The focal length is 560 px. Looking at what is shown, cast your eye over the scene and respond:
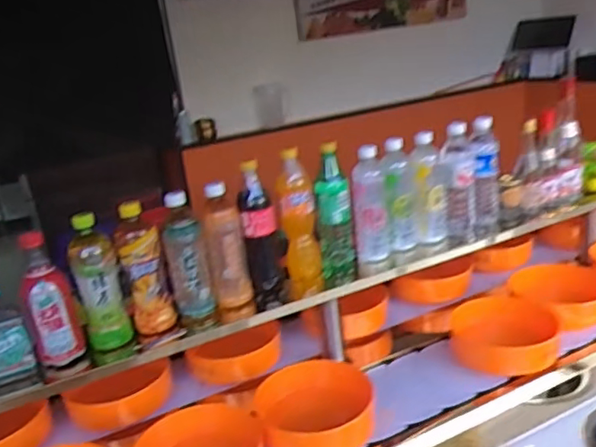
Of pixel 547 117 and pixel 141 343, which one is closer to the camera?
pixel 141 343

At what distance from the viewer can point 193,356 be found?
111.6cm

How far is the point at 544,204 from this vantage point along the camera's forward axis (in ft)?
4.12

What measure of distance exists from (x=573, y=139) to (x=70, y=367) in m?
1.12

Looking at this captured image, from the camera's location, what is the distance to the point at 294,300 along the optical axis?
1.07 metres

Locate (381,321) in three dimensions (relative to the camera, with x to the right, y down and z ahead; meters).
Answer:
(0.188, 0.221, 1.266)

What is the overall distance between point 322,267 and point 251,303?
0.512ft

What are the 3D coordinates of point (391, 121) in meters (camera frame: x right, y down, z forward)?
(0.182, -0.199, 1.095)

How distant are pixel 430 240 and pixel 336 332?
0.893 feet

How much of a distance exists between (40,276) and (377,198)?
1.944 feet

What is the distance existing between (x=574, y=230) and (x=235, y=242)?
0.97m

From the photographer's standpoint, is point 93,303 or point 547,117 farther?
point 547,117

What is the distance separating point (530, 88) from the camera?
3.940 feet

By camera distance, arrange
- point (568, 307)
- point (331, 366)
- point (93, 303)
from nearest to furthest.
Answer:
point (93, 303), point (331, 366), point (568, 307)

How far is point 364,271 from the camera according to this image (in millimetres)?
1110

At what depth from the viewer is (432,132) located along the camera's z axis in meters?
1.12

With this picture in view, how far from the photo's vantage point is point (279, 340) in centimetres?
117.1

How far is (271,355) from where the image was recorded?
117.9 centimetres

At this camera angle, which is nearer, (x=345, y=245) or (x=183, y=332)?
(x=183, y=332)

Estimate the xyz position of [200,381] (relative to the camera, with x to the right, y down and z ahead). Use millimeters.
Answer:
(-206, 333, 1183)

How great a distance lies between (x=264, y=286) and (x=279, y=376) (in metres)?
0.16

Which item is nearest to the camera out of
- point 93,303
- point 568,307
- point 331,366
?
point 93,303

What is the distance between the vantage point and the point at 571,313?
115.9cm
